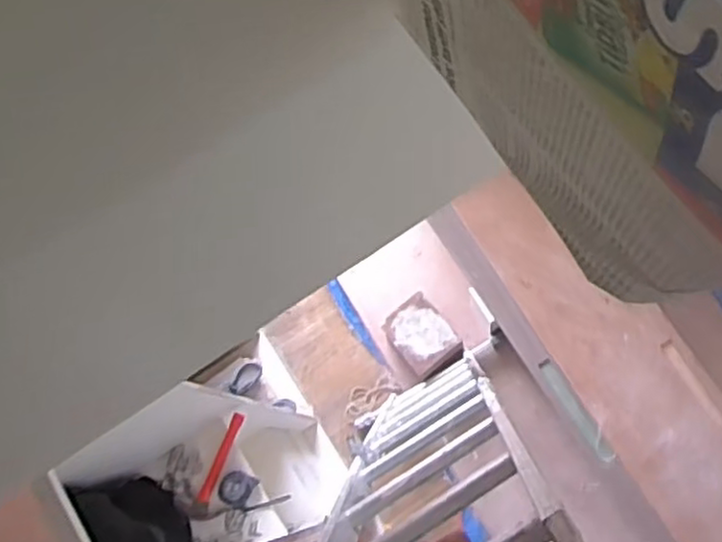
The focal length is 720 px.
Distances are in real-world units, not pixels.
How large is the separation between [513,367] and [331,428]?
647 millimetres

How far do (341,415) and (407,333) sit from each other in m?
0.39

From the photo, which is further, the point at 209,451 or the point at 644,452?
the point at 644,452

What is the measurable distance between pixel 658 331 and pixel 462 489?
1.50 metres

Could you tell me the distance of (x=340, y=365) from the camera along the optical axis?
257.9 centimetres

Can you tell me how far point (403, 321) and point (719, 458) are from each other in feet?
3.58

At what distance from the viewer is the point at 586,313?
87.42 inches

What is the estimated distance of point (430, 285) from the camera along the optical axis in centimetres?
261.9

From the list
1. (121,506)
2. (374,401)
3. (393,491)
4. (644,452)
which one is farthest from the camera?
(374,401)

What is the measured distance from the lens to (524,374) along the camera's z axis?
7.952ft

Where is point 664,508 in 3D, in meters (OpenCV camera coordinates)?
(0.921, 0.725, 2.092)

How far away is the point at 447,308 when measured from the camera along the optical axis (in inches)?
102.34

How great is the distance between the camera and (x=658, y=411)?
2.17 meters

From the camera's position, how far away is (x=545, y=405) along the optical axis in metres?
2.37

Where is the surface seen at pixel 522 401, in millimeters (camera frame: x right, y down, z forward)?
(553, 448, 2423)

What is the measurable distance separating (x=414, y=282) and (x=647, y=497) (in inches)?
41.82

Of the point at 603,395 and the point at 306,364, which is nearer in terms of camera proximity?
the point at 603,395

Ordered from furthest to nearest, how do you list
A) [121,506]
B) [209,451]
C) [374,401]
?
[374,401], [209,451], [121,506]

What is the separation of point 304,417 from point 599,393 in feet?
3.17

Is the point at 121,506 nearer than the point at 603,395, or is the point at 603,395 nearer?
the point at 121,506

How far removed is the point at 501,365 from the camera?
8.088 ft

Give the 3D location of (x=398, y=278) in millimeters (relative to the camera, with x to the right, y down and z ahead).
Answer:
(142, 28, 2640)

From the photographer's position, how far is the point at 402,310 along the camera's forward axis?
2404 mm
